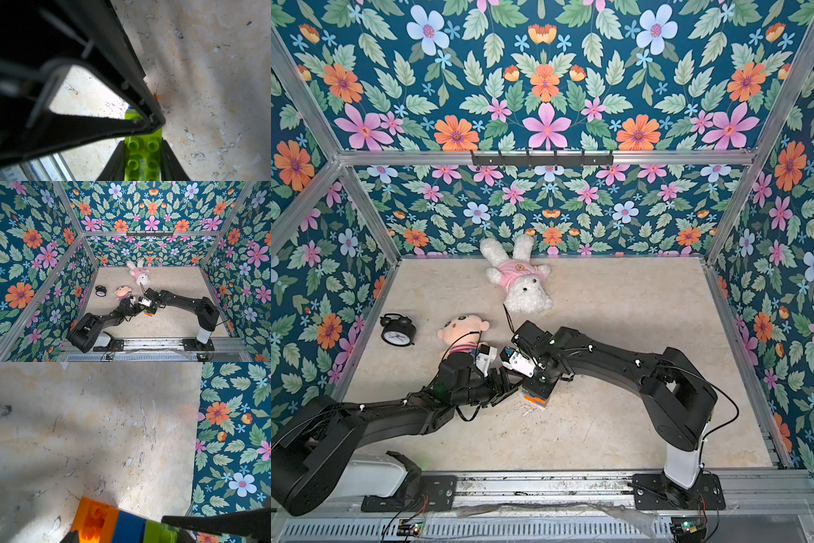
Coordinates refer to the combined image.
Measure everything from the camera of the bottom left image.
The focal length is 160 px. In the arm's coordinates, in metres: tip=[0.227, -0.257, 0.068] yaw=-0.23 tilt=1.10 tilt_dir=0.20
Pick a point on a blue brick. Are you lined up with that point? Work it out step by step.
Blue brick: pixel (124, 542)
Spot straight below the gripper: (65, 515)
Error right in the image ≈ 0.005 m
Error up in the image ≈ -0.007 m
Image right, in the arm's axes = (cos(yaw), sin(yaw)) = (cos(-0.23), sin(-0.23)) = (0.974, -0.228)
Image up, in the arm's axes = (-sin(yaw), cos(yaw)) = (0.228, 0.974)
Move = error right × image right + error up × image up = 0.005 × (0.974, -0.228) + (-0.007) × (0.228, 0.974) = (0.003, -0.008) m
Goal = tip + move = (0.227, -0.257) + (0.003, -0.008) = (0.230, -0.265) m
Distance to move = √(0.003² + (-0.008)²) = 0.009 m
Lined up (within 0.02 m)? 0.009 < 0.02, so yes
